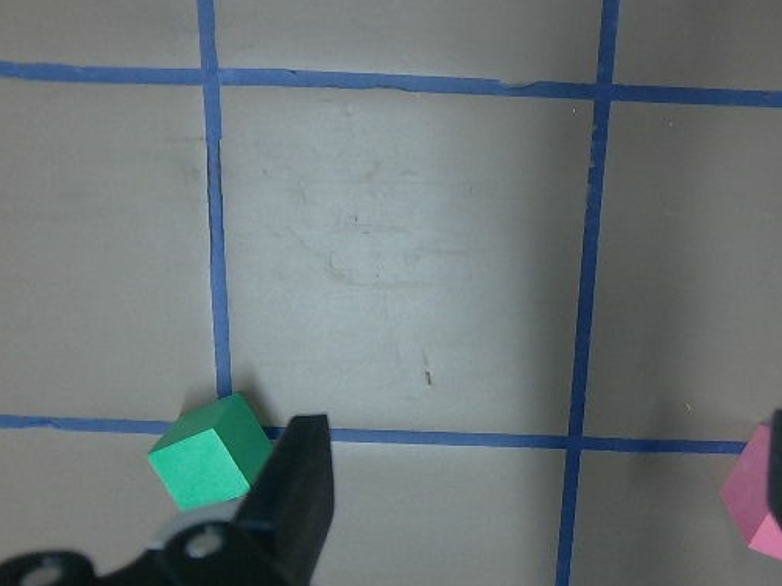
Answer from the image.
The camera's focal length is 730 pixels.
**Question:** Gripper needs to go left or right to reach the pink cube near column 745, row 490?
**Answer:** right

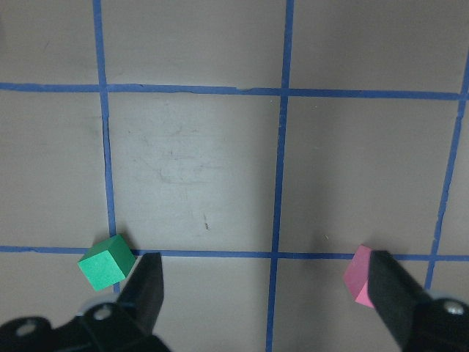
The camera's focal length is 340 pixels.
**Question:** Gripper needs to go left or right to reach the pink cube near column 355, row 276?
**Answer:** right

